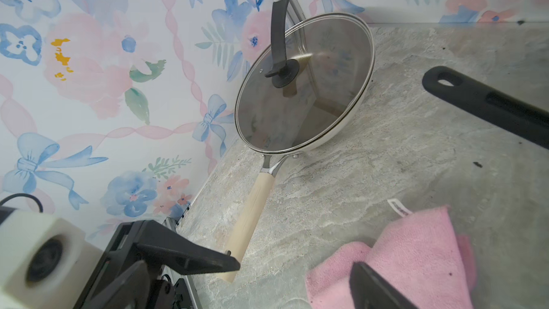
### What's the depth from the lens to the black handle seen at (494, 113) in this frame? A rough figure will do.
204 mm

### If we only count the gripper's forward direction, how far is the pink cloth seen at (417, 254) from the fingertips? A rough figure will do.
104 mm

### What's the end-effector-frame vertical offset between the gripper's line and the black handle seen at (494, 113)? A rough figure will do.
32 mm up

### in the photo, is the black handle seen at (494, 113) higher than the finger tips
yes

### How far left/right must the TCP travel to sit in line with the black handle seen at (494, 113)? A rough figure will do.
240 mm to the right

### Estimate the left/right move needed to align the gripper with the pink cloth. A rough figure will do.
190 mm to the right

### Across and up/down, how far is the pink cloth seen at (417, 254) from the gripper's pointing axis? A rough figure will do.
190 mm to the right; 114 mm down

